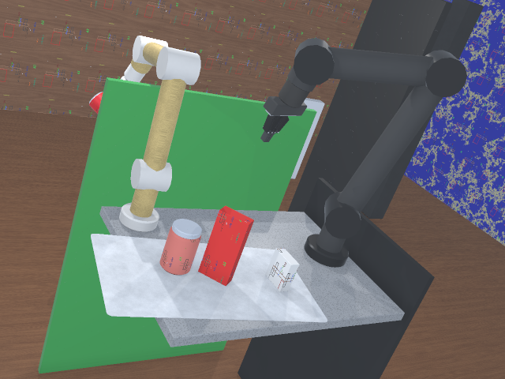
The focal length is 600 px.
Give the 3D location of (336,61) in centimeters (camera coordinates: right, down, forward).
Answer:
(21.7, -33.2, 154.9)

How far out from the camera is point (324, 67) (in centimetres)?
153.3

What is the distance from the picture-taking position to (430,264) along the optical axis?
393.2 centimetres

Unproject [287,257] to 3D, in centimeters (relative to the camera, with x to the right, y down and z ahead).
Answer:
(9.2, 17.9, 157.3)

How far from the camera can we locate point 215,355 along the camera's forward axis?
2.458 metres

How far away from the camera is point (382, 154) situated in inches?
65.81

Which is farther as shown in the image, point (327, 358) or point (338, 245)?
point (327, 358)

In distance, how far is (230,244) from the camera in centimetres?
148.3

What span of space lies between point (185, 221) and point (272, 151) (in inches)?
25.82

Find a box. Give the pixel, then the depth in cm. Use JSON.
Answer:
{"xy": [226, 245], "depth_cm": 148.8}

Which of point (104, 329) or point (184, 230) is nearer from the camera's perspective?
point (184, 230)

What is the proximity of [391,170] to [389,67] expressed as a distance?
263.6 centimetres

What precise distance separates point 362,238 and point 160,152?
706mm

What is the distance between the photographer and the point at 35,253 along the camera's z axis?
2.668 m

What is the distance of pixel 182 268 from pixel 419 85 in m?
0.787

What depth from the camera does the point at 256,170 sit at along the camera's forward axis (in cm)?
207.7

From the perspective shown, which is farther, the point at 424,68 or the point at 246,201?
the point at 246,201

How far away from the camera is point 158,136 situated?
5.038ft
